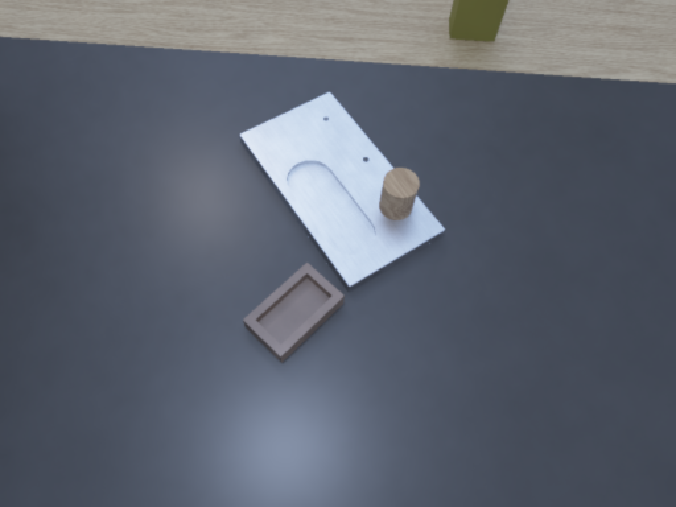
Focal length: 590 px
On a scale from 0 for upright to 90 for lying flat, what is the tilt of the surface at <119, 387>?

90 deg

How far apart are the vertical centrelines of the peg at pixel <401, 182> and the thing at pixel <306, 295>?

5.5 inches

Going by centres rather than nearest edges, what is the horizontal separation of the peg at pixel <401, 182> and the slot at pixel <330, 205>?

2.4 inches

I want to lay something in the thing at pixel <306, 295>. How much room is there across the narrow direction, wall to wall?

1.2 inches

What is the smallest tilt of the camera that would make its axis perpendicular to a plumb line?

63 deg

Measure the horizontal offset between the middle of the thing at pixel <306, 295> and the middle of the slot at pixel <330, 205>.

4.3 inches

